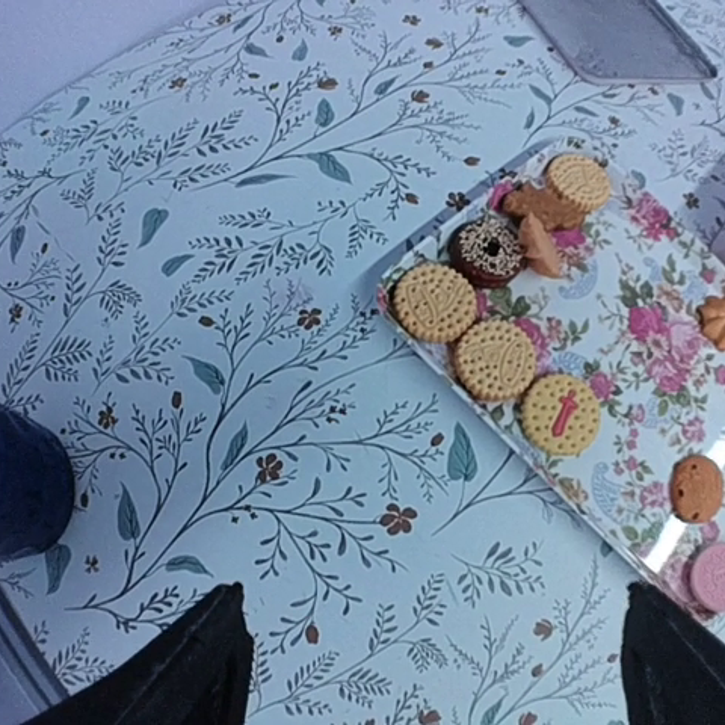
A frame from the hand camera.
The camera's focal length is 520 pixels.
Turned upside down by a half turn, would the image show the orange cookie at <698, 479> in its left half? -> yes
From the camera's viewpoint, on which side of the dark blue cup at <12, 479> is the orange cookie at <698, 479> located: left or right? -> right
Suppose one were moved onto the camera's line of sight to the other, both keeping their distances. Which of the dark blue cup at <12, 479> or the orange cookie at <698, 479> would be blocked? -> the orange cookie
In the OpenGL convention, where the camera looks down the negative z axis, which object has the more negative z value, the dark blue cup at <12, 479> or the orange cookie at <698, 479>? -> the orange cookie
